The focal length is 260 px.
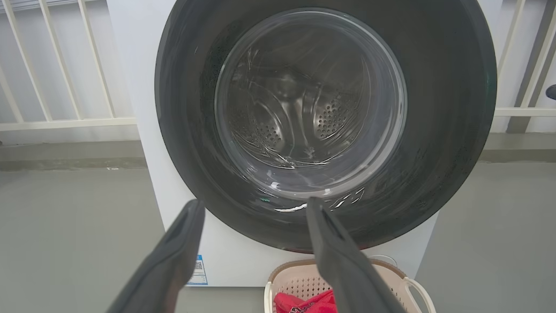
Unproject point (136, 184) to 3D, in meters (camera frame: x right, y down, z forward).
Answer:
(-0.604, 0.119, 1.063)

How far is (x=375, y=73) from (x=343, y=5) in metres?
0.12

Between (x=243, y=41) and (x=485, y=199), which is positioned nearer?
(x=243, y=41)

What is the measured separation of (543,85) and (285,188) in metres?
1.55

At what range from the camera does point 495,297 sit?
68.0 cm

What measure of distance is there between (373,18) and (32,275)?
3.248 feet

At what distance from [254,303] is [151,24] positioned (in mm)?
619

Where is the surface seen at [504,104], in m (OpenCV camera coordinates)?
(1.141, -0.259, 1.394)

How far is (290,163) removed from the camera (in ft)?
1.77

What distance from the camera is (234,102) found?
48.6cm

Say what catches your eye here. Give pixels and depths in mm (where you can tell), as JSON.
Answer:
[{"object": "door", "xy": [448, 111], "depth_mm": 442}, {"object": "white railing", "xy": [46, 121]}]

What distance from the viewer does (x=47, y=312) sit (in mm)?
528

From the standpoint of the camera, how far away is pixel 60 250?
2.318 ft

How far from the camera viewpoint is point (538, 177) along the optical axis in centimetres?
132.2

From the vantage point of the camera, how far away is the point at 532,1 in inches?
47.84

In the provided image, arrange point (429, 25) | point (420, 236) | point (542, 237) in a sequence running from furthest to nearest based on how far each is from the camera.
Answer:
point (542, 237) → point (420, 236) → point (429, 25)

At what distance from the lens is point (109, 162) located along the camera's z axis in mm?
1181

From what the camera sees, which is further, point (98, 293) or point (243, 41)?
point (98, 293)
